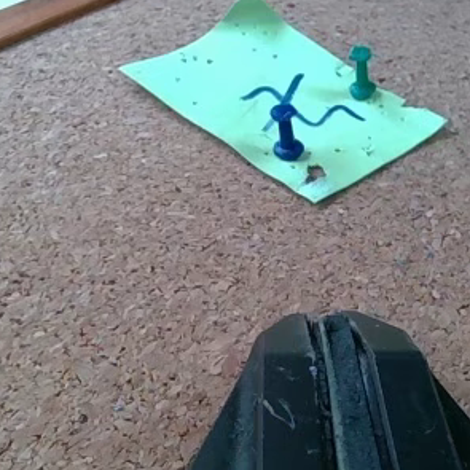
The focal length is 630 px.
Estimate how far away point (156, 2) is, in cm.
21.6
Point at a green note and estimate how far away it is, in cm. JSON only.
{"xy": [250, 51], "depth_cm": 19.0}
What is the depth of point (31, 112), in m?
0.17
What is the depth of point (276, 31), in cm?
19.9
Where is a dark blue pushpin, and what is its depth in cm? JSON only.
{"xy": [289, 148], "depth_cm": 15.4}
